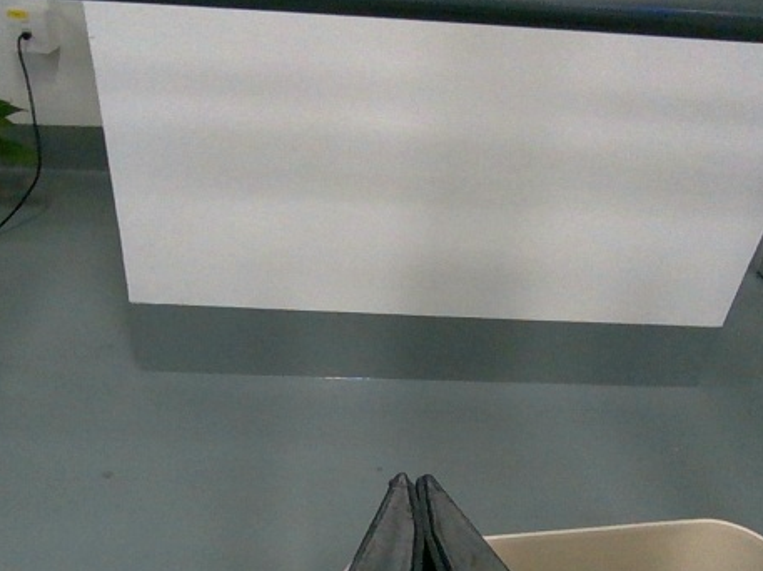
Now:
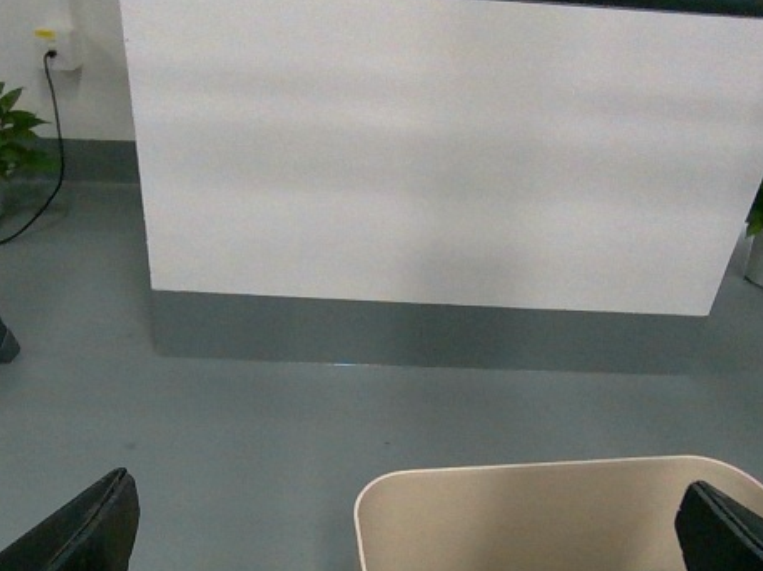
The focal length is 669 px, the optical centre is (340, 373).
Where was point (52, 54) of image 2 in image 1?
[26, 35]
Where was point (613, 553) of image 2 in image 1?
out of view
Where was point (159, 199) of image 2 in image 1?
[135, 208]
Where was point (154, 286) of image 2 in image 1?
[132, 299]
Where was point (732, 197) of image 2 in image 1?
[753, 205]
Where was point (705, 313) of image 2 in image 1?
[720, 323]
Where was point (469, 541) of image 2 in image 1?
out of view
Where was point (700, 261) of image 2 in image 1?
[716, 270]
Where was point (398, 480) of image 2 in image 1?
hidden
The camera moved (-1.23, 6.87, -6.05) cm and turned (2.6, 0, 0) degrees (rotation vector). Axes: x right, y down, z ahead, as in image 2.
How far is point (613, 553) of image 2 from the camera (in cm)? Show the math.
Same point in image 1: out of view, so can't triangulate
Depth by eye ≈ 65.5 cm
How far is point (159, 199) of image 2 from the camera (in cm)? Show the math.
Same point in image 1: (135, 208)
Lens distortion: small
With the camera's turn undone = (135, 208) rotated by (-2.6, 0, 0) degrees = (137, 240)
Parallax in y = 240 - 199 = 41 px
Pixels from centre = 240 - 373 = -133 px
Depth = (focal length × move down - pixels from centre × move ahead) / parallax = (669 × 6.87 - (-133) × (-6.05)) / 41 = (4596.03 - 804.65) / 41 = 3791.38 / 41 = 92.5 cm
